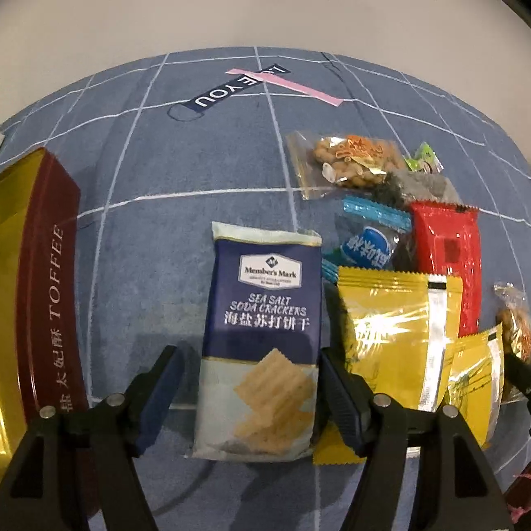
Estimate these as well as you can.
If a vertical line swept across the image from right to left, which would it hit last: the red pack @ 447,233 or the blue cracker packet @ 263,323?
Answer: the blue cracker packet
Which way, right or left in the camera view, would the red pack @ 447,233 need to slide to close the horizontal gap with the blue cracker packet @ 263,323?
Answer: left
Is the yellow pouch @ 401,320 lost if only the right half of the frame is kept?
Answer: no
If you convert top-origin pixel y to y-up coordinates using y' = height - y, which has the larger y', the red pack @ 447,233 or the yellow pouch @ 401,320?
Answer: the red pack
